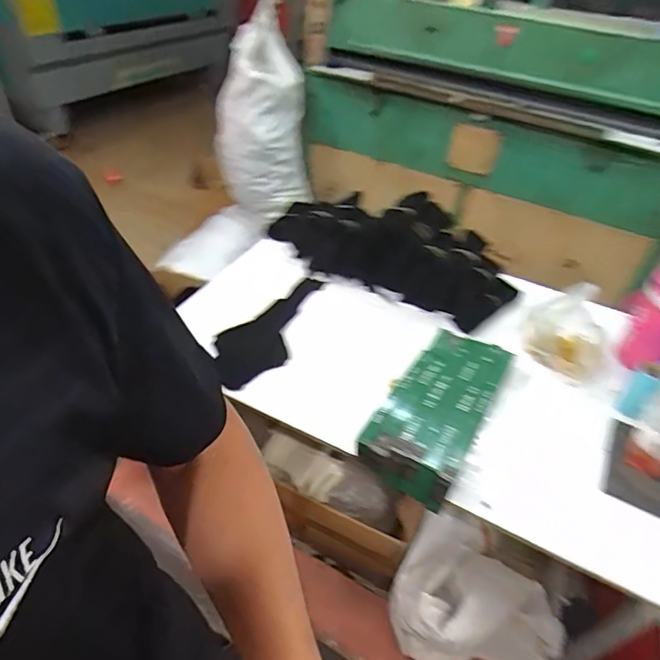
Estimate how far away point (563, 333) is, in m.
1.102
